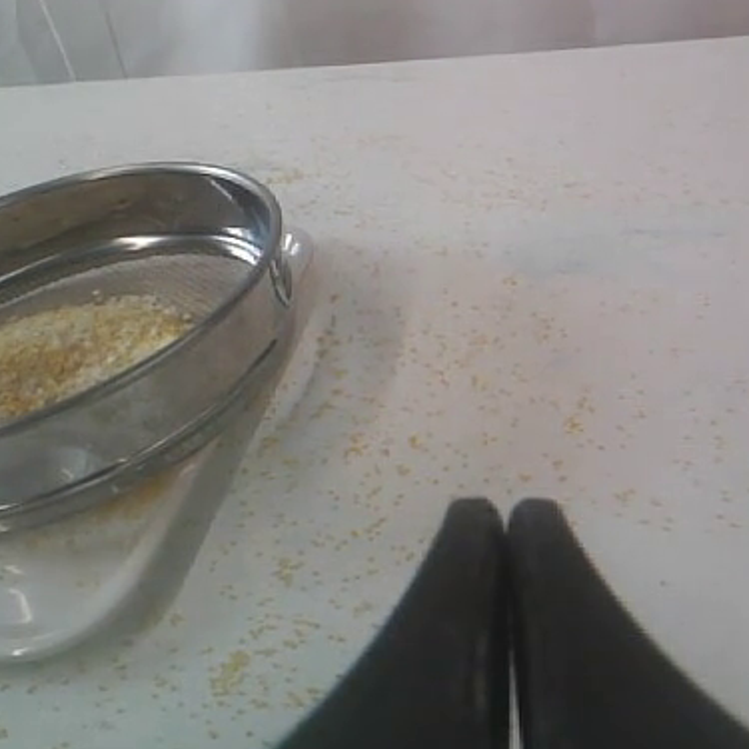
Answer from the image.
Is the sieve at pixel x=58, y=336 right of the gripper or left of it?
Left!
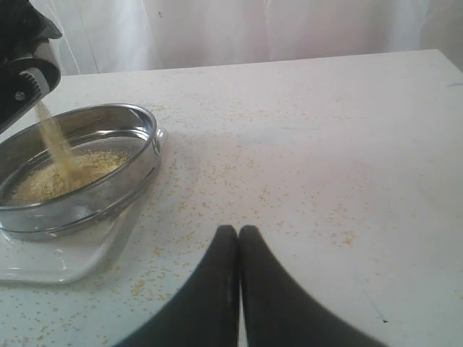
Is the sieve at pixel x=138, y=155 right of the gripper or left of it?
Left!
